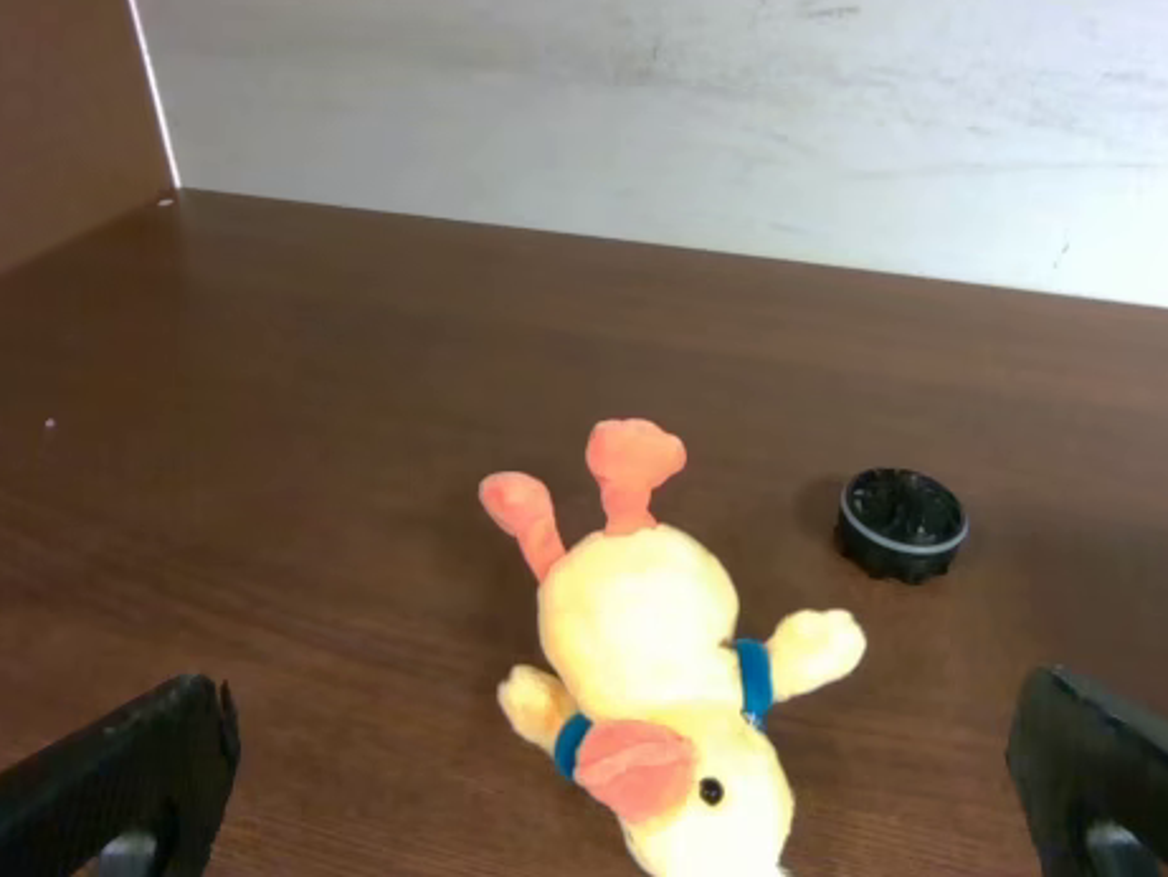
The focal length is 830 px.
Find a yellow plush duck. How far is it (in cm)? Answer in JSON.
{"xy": [665, 662], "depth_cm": 24.5}
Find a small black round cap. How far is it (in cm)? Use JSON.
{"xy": [905, 523], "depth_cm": 35.4}
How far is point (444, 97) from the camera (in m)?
0.612
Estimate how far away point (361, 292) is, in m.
0.551
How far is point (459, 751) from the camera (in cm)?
27.5
